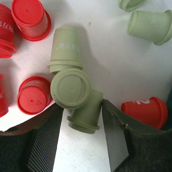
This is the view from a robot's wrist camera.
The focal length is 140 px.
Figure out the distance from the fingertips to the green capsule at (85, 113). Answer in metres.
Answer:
approx 0.021 m
